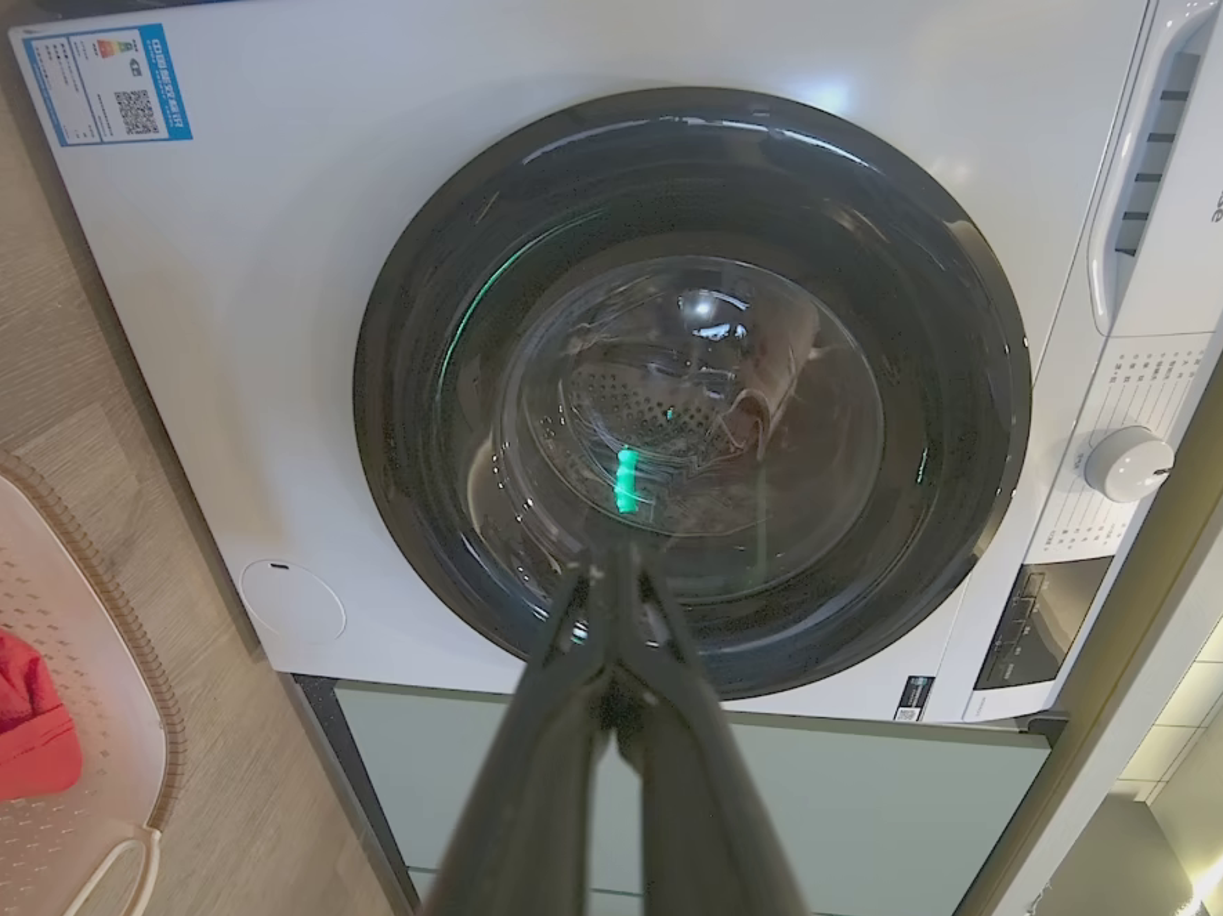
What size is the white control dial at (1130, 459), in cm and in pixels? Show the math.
Physical size ~ 5.6 cm
Edge pixels: (1104, 495), (1152, 432)
Size in the image = sqrt((1152 - 1104)**2 + (495 - 432)**2) = 79 px
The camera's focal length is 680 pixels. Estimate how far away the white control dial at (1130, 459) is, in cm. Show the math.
Distance from the camera = focal length * physical size / size in the image = 680 * 5.6 / 79 = 48.2 cm
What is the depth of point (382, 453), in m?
0.51
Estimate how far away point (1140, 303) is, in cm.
43.4
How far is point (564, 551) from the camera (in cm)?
58.0
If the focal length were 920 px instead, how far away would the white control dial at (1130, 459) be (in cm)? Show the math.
Distance from the camera = focal length * physical size / size in the image = 920 * 5.6 / 79 = 65.2 cm
